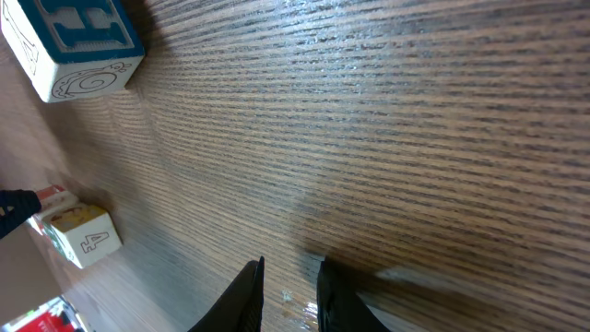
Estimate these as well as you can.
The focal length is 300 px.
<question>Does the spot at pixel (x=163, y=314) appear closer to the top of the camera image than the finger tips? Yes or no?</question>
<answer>no</answer>
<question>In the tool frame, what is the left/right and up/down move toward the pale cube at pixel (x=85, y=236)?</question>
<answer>14.2 cm left / 5.8 cm down</answer>
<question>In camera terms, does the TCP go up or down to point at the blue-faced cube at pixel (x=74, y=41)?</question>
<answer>up</answer>
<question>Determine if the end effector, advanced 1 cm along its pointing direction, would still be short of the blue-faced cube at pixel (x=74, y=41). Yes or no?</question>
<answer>yes</answer>
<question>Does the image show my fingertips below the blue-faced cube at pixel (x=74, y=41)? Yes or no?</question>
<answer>yes</answer>
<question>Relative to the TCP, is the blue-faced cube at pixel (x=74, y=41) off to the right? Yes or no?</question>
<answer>no</answer>
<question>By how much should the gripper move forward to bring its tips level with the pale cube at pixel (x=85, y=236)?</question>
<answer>9.1 cm</answer>
